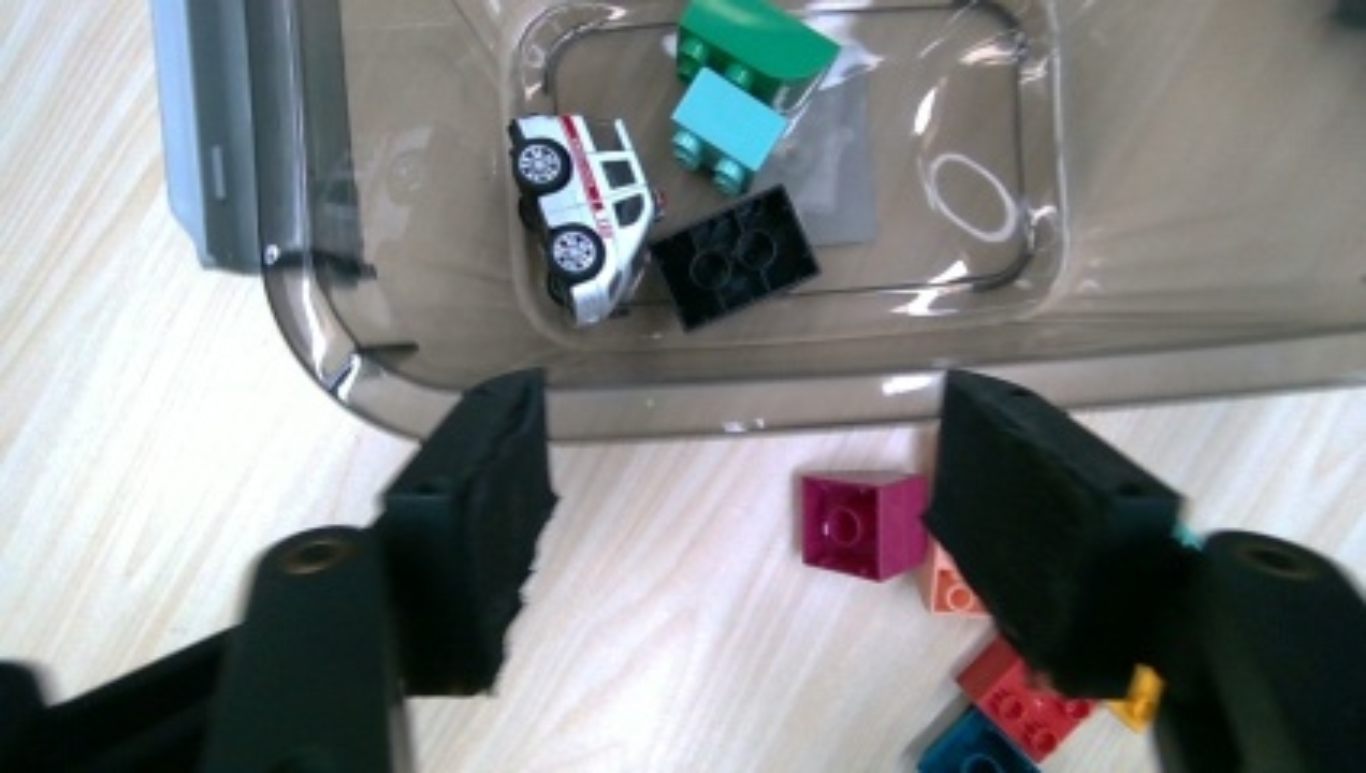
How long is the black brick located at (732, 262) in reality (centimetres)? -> 4.7 centimetres
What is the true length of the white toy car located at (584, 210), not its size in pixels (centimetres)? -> 5.8 centimetres
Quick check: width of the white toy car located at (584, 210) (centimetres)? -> 3.8 centimetres
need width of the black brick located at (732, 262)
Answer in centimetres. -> 3.1 centimetres
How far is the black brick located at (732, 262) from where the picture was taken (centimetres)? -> 22.7 centimetres
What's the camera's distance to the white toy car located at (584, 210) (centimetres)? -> 20.7 centimetres
